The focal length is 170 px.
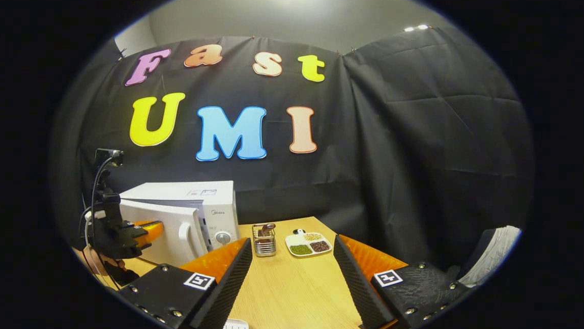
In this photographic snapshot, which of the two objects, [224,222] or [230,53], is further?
[230,53]

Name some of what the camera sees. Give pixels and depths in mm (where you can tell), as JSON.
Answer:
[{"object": "wooden table", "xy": [290, 295], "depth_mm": 272}, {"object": "microwave", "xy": [196, 198]}, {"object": "wire utensil holder", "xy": [263, 240]}, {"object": "door", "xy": [165, 234]}]

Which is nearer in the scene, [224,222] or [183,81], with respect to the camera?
[224,222]

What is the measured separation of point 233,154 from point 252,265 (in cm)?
57.2

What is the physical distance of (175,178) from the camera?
653 millimetres

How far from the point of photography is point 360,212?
0.913m

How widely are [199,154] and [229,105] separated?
1.051ft

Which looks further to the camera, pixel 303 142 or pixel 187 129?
pixel 303 142

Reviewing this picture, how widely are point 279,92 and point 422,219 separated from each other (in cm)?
111.8

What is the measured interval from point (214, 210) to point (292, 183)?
54.6 cm

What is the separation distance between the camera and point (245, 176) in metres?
0.789

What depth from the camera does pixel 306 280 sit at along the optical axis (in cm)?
33.3

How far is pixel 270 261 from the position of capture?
16.72 inches

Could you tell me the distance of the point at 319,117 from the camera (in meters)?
0.946

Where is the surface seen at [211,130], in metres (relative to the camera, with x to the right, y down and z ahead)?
(-0.398, -0.197, 0.727)

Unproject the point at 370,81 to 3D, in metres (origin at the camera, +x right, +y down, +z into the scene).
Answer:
(0.506, -0.614, 0.847)

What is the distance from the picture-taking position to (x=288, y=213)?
85.4 cm

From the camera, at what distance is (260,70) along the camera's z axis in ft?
2.692
